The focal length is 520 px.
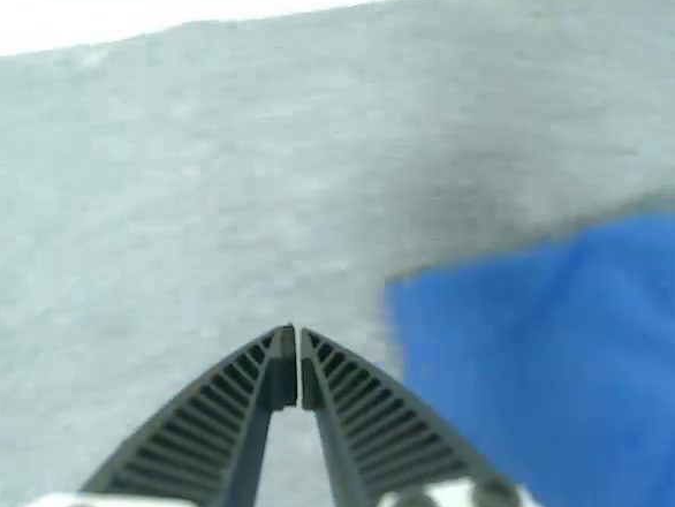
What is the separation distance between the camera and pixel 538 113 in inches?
11.45

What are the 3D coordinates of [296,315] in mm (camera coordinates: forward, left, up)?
(276, 22, -33)

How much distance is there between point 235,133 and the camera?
0.302m

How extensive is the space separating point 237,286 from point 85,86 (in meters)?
0.160

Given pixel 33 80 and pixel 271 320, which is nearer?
pixel 271 320

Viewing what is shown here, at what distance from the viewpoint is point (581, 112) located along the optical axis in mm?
289

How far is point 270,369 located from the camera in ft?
0.390

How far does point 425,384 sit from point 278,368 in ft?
0.523

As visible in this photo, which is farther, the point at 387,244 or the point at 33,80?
the point at 33,80

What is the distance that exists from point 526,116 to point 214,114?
0.583 ft

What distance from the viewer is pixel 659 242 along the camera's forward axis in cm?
27.0

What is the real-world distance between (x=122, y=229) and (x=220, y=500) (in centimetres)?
24.5

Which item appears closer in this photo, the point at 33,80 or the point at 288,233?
the point at 288,233

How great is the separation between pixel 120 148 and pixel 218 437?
256 mm

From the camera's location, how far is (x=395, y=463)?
8.5cm

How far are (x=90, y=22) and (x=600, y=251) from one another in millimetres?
330

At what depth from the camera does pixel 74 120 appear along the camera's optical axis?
31.3cm

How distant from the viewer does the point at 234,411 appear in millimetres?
102

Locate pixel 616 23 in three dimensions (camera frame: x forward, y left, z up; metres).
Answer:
(0.299, -0.158, 0.130)

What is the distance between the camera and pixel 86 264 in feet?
0.957

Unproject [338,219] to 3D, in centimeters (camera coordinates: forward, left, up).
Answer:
(28.6, 0.0, 1.9)
